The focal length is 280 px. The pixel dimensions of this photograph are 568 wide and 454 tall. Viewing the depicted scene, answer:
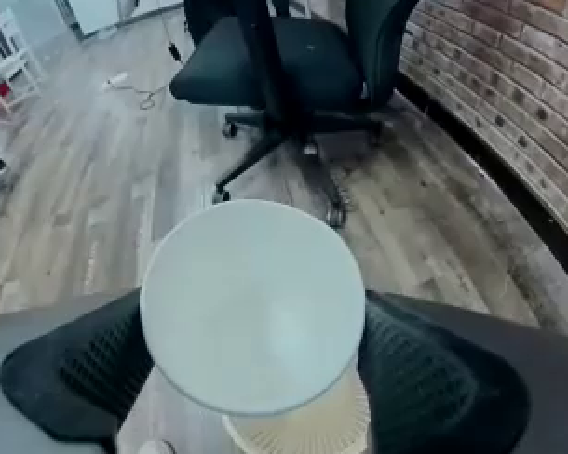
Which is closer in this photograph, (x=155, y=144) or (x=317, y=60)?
(x=317, y=60)

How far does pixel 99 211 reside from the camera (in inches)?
39.69

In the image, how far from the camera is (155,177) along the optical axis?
3.525 ft

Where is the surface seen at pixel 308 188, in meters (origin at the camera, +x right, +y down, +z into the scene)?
(0.084, -0.129, 0.962)

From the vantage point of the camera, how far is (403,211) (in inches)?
34.29

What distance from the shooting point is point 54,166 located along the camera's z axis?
1205 mm

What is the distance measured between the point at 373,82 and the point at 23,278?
54.00 inches

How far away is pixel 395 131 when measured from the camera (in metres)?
1.06

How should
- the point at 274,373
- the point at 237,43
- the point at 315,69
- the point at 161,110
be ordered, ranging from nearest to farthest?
the point at 274,373 < the point at 315,69 < the point at 237,43 < the point at 161,110

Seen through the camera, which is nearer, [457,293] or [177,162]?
[457,293]

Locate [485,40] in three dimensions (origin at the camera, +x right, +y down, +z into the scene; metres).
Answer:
(0.644, -0.530, 0.647)

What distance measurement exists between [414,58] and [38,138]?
7.392ft

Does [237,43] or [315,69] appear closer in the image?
[315,69]

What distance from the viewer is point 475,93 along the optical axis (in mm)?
793

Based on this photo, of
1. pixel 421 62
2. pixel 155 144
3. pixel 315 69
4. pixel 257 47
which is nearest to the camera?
pixel 257 47

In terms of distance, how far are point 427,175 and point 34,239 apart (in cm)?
157.7

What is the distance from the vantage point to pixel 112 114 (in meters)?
1.42

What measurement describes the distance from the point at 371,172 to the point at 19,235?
1.51 metres

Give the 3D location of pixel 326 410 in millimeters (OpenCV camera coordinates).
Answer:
(102, 426, 626)

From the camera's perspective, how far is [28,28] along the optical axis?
2419 millimetres

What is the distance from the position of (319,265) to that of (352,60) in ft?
2.43

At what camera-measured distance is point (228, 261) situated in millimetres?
85

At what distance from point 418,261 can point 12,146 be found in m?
2.45
